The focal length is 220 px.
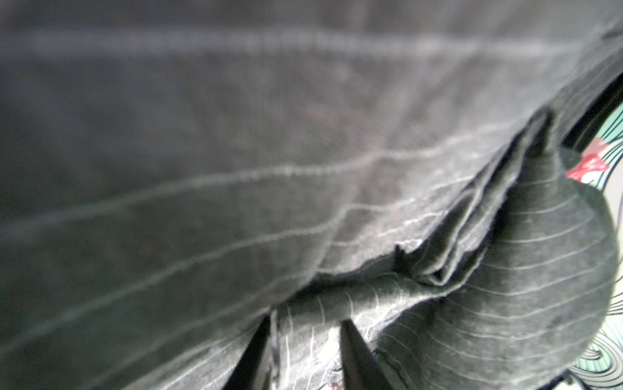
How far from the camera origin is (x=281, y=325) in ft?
0.267

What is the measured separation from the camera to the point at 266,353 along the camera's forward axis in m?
0.078

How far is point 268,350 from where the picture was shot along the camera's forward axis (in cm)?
8.0

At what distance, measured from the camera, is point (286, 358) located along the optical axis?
0.091m

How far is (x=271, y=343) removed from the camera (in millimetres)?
82

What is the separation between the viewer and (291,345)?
0.089 meters

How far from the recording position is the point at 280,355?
8.7 cm
